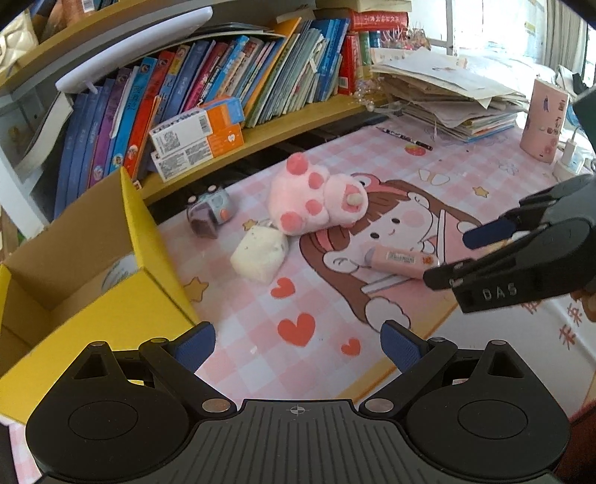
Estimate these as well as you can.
**From the camera's spot, on which side of the pink tube should I tell someone to look for the white speckled block at (261, 253), left or right?**
left

**Measuring x from the photo's centre, increasing to the left, is the pink tube's horizontal error positive or negative?**
negative

